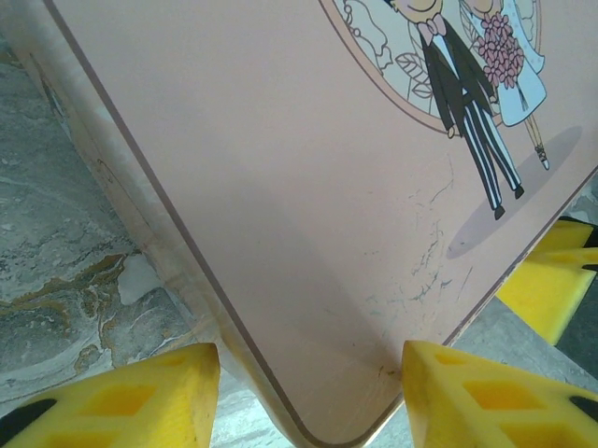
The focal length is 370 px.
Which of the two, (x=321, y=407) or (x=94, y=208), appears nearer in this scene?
(x=321, y=407)

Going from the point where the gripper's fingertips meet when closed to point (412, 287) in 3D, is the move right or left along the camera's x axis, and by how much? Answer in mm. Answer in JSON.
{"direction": "right", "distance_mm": 32}

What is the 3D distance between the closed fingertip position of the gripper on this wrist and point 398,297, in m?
0.032

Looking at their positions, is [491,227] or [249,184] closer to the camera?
[249,184]

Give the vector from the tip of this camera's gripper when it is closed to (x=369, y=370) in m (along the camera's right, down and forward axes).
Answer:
(0.017, 0.004, 0.002)

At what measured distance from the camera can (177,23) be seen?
0.081 metres

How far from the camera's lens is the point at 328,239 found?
0.312 ft

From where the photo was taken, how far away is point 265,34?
92mm

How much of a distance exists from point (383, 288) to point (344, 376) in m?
0.026

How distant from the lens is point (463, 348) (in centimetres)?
23.7

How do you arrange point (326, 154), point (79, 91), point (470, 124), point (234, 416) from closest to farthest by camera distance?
point (79, 91)
point (326, 154)
point (470, 124)
point (234, 416)

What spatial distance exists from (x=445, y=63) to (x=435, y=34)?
0.034 ft

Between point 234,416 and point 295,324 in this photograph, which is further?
point 234,416

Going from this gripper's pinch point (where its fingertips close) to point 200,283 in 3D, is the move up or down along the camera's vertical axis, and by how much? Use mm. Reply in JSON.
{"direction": "up", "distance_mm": 21}

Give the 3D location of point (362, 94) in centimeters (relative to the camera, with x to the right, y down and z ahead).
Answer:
(1.9, -3.7, 10.6)

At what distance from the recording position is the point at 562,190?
15.7 centimetres

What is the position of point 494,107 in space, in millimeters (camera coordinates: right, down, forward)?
(76, -45, 140)

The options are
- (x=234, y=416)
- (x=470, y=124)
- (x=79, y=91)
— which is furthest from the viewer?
(x=234, y=416)

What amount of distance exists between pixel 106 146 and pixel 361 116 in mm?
67

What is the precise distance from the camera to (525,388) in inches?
2.61

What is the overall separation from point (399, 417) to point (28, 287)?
0.634ft

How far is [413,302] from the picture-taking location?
0.107m

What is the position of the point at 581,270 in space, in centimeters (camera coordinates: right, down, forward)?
(10.2, 1.7, 13.0)

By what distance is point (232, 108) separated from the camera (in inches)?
3.38

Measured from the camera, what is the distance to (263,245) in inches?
3.38

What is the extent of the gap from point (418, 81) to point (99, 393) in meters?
0.120

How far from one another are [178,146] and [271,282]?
0.121ft
